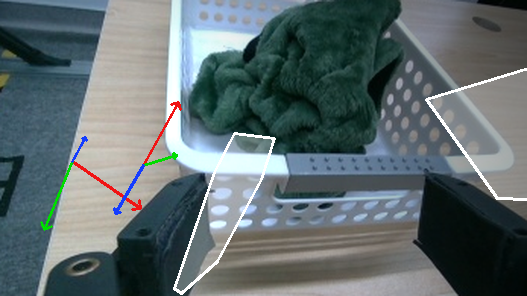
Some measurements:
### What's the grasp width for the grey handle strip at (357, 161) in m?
0.016 meters.

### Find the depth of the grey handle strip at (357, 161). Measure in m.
0.142 meters.

